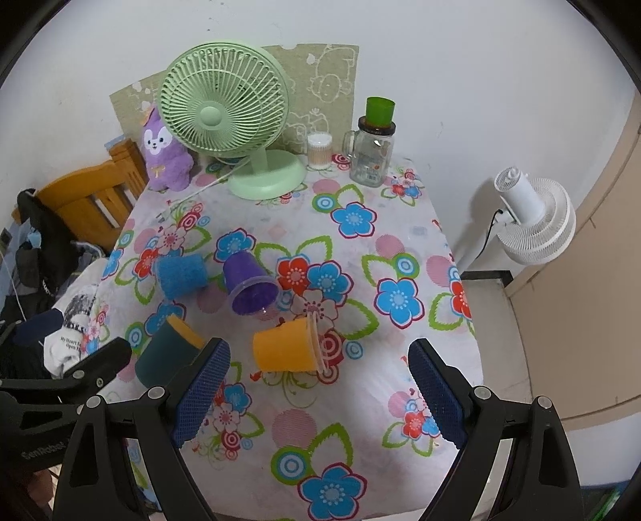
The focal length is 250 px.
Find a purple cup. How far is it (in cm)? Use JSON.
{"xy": [245, 270], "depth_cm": 31.4}
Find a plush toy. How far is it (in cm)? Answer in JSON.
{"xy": [168, 160], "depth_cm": 43.8}
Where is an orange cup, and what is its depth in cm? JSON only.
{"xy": [290, 346], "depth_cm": 26.7}
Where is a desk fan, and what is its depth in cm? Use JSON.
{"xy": [223, 98], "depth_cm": 25.5}
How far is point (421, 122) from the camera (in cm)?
49.1
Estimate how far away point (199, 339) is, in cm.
29.5
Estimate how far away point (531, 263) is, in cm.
49.3
